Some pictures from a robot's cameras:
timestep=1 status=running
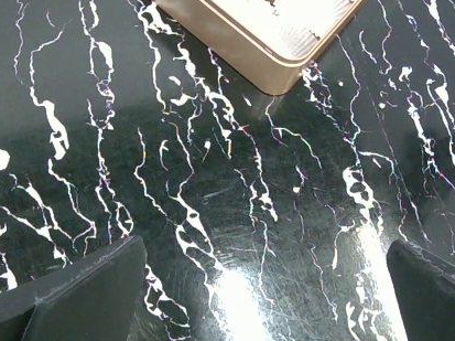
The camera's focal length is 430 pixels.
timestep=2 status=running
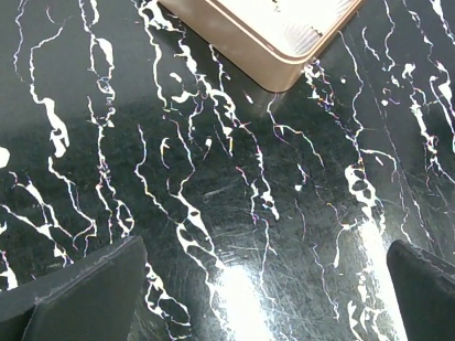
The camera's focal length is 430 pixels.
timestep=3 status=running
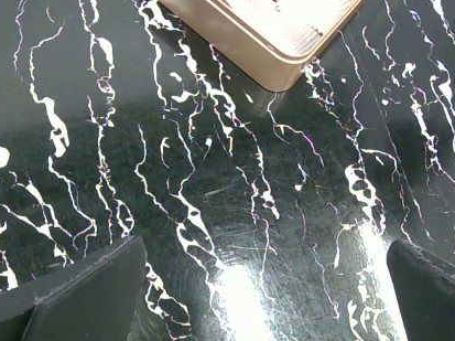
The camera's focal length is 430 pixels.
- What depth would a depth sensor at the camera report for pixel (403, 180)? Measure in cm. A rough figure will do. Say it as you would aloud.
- forty-one centimetres
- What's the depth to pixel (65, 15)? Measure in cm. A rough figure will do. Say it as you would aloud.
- forty centimetres
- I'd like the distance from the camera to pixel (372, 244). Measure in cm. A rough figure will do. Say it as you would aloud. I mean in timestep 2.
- thirty-eight centimetres
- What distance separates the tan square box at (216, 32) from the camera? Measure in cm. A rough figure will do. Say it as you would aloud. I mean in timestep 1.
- thirty-nine centimetres
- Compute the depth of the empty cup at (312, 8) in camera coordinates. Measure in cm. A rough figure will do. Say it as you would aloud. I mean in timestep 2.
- forty-one centimetres
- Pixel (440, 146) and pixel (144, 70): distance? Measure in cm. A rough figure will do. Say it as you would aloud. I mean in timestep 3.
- thirty centimetres
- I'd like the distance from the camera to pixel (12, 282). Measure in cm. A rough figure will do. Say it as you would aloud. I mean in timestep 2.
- thirty-three centimetres
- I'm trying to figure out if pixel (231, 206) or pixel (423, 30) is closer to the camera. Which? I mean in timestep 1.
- pixel (231, 206)
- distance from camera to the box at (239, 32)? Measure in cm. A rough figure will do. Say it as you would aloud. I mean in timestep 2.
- thirty-seven centimetres
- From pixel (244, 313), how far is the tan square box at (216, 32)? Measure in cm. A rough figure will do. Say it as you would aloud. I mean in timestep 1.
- twenty-five centimetres
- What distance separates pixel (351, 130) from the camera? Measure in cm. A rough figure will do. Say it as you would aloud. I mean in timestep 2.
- forty-two centimetres
